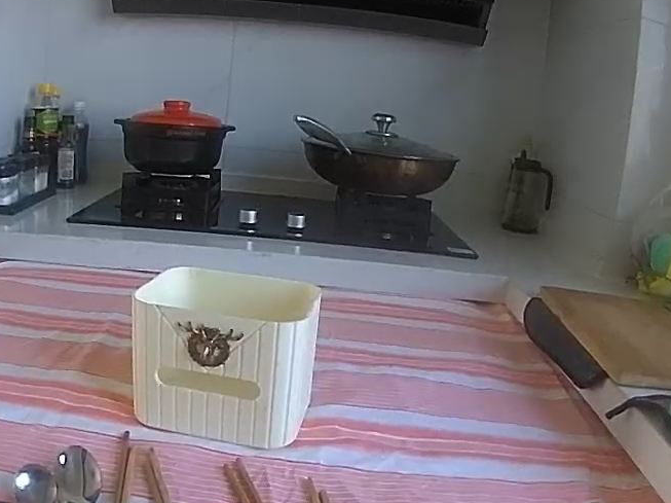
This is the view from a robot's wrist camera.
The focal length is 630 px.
What would you say the width of the red-lidded pot @ 169,137 is?
A) 2.6 in
B) 4.6 in
C) 1.5 in
D) 8.1 in
D) 8.1 in
How long would a straight line from the black gas hob @ 146,203 to the metal spoon @ 32,486 be?
A) 64.1 in
B) 18.0 in
C) 121.1 in
D) 33.9 in
D) 33.9 in
Could you estimate how far the black gas hob @ 146,203 is from the camera?
A) 48.3 in
B) 104.2 in
C) 224.5 in
D) 484.0 in
A) 48.3 in
